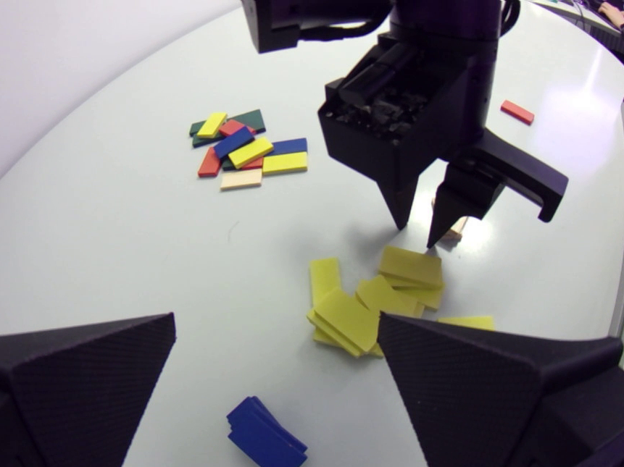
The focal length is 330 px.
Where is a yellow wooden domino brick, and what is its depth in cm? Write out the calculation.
Pixel: (257, 147)
Opposite edges: (232, 162), (269, 141)
Size in pixels = √((269 - 232)² + (162 - 141)²) = 43 px
Actual size ≈ 4.2 cm
Depth = focal length × actual size / size in pixels = 330 × 4.2 / 43 = 32.2 cm
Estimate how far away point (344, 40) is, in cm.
45.3
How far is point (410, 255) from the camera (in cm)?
21.4
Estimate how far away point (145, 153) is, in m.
0.384
